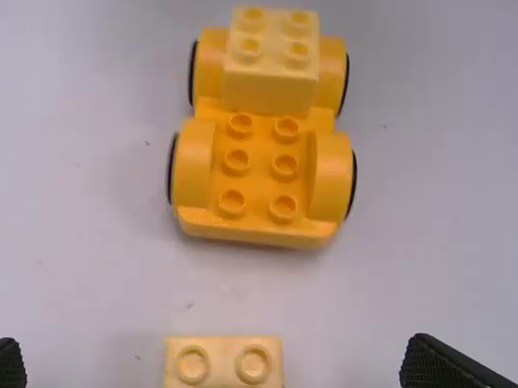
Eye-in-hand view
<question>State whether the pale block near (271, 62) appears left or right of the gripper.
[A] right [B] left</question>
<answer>[A]</answer>
